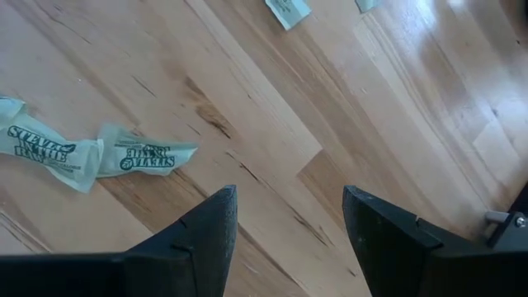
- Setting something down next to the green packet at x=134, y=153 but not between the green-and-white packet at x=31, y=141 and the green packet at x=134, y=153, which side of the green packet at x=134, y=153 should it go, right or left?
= right
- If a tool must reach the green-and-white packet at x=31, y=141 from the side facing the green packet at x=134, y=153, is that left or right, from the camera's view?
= right
